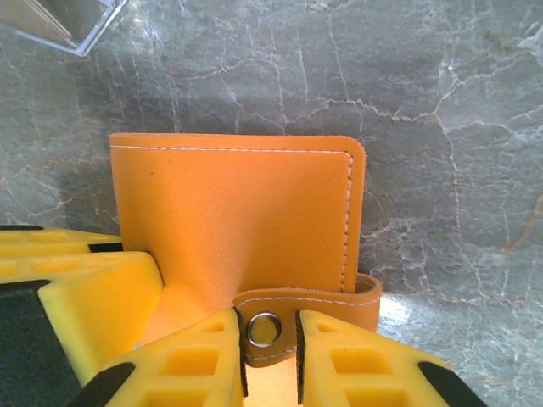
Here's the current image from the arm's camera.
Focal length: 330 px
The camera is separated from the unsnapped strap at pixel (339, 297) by 90 millimetres.
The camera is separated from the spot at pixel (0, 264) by 80 millimetres.
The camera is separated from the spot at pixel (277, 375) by 104 millimetres.
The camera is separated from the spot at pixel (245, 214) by 90 millimetres.
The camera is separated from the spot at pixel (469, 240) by 92 millimetres.
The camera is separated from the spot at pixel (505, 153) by 84 millimetres.
